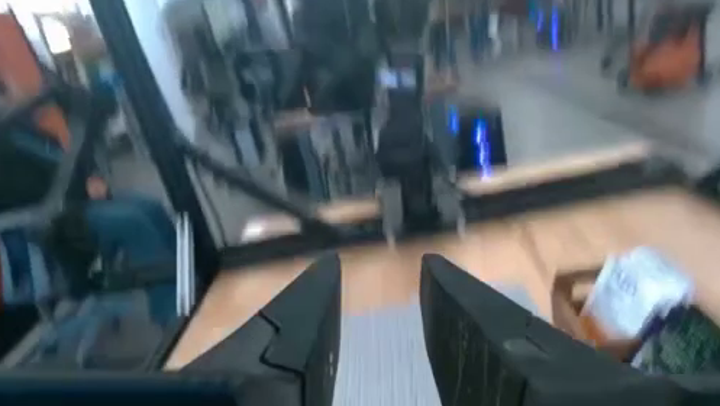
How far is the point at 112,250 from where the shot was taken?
2.738ft

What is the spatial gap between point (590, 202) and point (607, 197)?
26 mm

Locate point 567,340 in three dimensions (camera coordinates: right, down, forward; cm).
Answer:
(2.9, 1.9, 6.7)

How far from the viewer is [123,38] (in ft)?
2.176

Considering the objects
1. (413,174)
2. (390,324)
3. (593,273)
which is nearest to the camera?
(593,273)

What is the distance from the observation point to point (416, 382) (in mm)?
452

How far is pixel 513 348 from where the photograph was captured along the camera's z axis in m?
0.068

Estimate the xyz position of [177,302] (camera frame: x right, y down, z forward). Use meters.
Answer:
(-0.273, 0.148, 0.686)

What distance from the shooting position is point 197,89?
2078 millimetres

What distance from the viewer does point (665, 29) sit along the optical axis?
3.215m

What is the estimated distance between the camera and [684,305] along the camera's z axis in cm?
35.8

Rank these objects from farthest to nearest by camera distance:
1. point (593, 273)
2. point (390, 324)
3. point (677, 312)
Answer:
point (390, 324) > point (593, 273) > point (677, 312)

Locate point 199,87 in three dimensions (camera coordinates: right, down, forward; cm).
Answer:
(-72.6, -51.9, 208.0)

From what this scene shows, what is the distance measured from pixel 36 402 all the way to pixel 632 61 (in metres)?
4.002

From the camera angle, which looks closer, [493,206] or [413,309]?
[413,309]

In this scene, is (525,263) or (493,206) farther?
(493,206)

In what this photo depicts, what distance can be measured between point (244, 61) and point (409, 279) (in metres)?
0.342

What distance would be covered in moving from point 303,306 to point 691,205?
710mm

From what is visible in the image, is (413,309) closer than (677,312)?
No

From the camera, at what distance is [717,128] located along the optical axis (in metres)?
2.527

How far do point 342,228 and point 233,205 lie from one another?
239 millimetres

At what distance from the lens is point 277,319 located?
7.2cm

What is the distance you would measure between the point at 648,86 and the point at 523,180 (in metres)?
3.145
